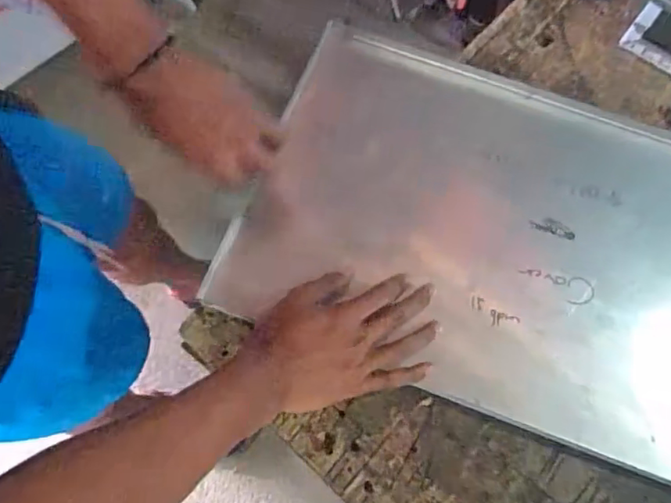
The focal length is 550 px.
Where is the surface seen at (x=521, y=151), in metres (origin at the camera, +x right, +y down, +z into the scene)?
(0.201, -0.109, 0.593)

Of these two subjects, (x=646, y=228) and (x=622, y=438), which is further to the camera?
(x=646, y=228)

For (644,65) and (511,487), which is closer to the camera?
(511,487)

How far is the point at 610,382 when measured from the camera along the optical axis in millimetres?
508

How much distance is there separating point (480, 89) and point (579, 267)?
22.5cm

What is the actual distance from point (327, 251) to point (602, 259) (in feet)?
0.899

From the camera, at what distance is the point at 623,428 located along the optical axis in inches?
19.29

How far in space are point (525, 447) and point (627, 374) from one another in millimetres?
121

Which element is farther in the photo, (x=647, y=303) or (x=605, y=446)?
(x=647, y=303)

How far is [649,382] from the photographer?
1.676 ft

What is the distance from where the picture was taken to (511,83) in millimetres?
615

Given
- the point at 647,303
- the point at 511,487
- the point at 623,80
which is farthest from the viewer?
the point at 623,80

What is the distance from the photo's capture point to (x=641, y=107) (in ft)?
2.050

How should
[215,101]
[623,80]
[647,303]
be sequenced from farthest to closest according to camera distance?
[623,80]
[647,303]
[215,101]

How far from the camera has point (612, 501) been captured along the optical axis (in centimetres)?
48.0

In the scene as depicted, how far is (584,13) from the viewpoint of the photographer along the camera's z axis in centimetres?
67.7

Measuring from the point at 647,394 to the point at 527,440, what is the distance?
0.122 metres

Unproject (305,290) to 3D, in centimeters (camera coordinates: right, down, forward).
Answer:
(-2.7, 3.5, 49.0)

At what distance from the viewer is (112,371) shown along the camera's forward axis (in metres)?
0.636

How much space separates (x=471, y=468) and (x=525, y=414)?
0.067 meters

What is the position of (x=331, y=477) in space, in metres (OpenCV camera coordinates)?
(-0.003, 0.192, 0.473)

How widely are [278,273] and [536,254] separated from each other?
0.847 feet

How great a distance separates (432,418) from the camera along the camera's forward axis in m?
0.493
